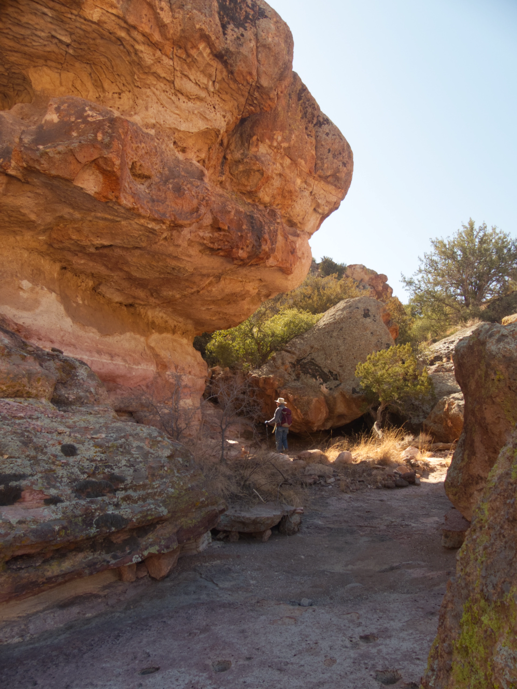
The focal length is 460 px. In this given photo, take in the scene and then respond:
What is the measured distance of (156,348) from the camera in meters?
7.96

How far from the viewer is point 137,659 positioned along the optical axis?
242 cm

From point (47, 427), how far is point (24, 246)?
356 cm

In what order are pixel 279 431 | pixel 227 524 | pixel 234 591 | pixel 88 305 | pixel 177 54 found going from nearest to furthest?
pixel 234 591, pixel 227 524, pixel 177 54, pixel 88 305, pixel 279 431

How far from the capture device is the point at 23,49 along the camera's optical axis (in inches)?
210

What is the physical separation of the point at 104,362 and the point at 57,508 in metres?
4.11

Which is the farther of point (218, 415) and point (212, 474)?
point (218, 415)

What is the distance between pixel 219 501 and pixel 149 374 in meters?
4.01

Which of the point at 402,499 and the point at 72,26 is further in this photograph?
the point at 402,499

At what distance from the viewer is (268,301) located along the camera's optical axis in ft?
59.5

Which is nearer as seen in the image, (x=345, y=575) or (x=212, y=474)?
(x=345, y=575)

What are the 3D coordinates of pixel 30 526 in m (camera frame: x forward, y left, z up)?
(2.58, 1.28, -1.02)

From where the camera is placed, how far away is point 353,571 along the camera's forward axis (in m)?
3.92

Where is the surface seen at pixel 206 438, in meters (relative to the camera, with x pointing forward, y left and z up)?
(7.16, 0.81, -1.46)

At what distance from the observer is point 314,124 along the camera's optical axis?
25.6 ft

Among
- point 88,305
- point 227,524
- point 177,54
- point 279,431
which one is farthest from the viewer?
point 279,431

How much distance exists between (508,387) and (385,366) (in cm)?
735

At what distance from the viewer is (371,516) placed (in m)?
5.76

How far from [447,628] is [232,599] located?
2.24m

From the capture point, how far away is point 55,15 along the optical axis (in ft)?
16.1

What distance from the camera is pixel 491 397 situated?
368cm

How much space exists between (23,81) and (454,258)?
728 inches

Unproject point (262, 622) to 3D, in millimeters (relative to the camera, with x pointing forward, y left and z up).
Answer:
(2857, -26, -1727)
